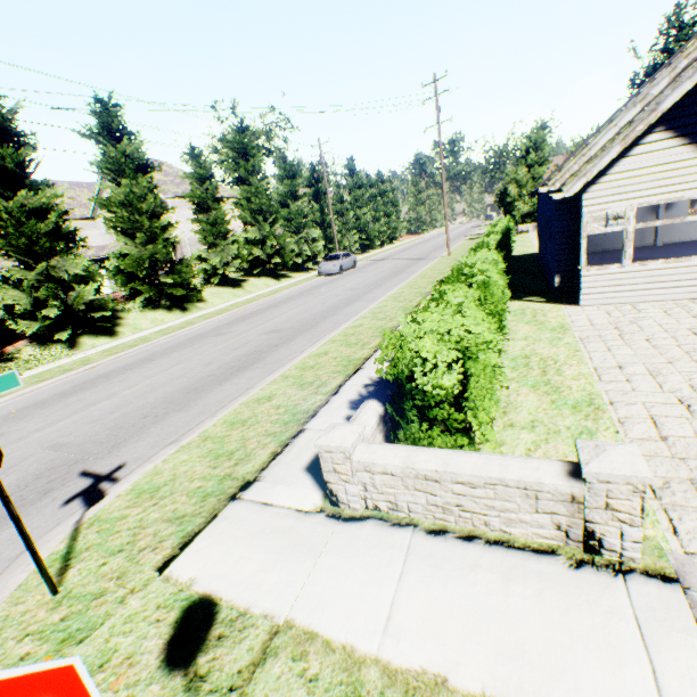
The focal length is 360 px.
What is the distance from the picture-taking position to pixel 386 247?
5405 centimetres

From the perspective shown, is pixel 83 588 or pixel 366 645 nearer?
pixel 366 645

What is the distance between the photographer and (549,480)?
318cm

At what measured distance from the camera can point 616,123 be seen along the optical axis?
371 inches

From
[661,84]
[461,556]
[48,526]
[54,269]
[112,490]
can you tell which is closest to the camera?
[461,556]

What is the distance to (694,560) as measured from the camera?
3.12 metres

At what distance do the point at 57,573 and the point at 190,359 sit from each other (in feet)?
28.4

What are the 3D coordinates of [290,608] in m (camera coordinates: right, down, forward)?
(-0.50, 2.26, 3.17)

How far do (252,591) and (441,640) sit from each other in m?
1.71

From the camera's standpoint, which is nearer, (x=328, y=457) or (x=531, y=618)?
(x=531, y=618)

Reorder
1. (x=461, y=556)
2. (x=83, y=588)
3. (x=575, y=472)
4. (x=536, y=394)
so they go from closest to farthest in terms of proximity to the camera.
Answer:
(x=575, y=472), (x=461, y=556), (x=83, y=588), (x=536, y=394)

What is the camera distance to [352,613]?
9.98ft

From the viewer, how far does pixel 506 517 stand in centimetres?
348

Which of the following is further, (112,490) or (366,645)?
(112,490)

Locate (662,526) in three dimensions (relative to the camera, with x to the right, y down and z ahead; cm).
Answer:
(293, 167, 347)

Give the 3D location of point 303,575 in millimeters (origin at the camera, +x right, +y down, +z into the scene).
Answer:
(-430, 2149, 3453)

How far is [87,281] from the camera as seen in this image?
660 inches

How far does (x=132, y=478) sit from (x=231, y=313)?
15.3 m

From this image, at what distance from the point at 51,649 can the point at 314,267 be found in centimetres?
3908

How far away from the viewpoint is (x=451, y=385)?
392 cm

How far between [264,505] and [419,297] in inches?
467

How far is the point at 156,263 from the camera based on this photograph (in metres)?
20.8

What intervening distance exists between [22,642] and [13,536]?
219cm
